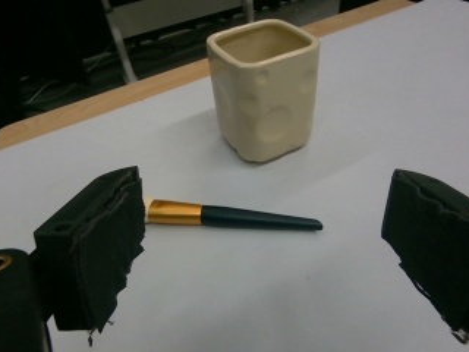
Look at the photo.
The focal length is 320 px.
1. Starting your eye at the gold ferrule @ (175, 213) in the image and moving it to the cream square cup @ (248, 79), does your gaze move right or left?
right
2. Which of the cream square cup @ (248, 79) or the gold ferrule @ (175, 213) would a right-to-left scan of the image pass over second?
the gold ferrule
